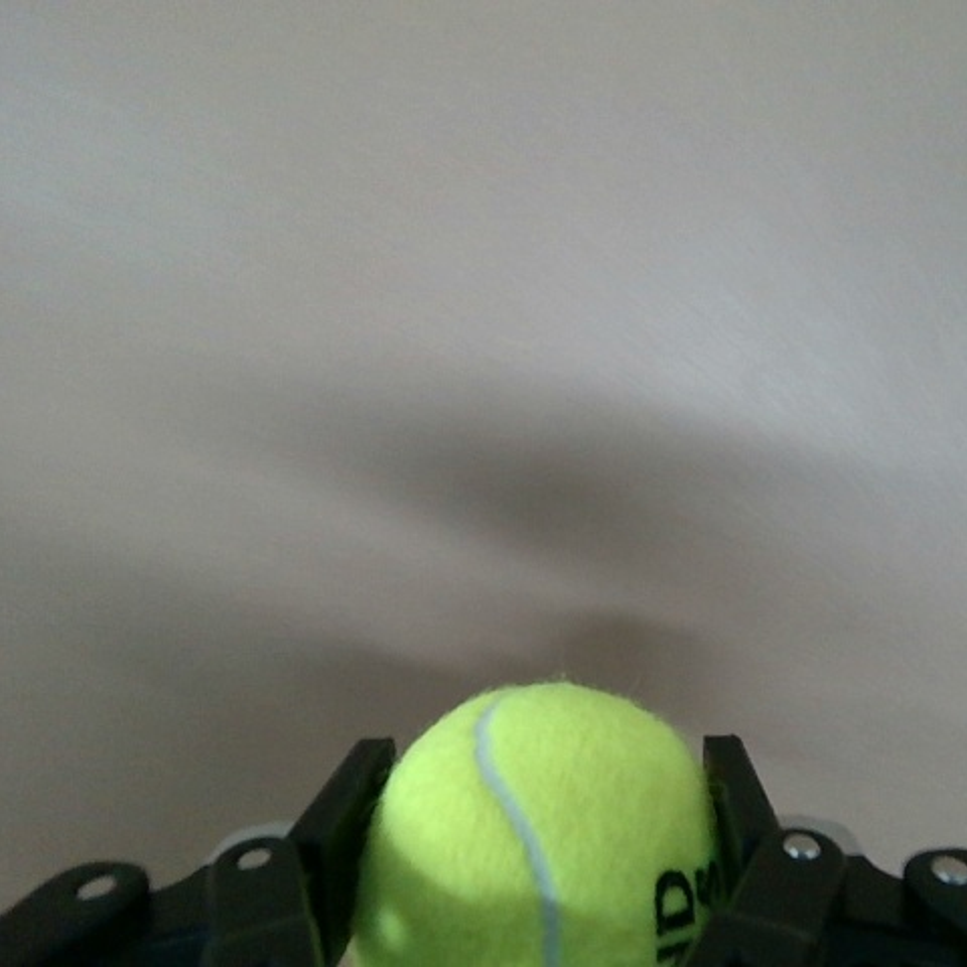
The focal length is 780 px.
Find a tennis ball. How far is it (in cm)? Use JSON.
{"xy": [540, 837], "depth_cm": 11.1}
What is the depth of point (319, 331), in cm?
24.6
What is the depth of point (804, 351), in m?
0.23
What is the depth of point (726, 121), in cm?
22.9
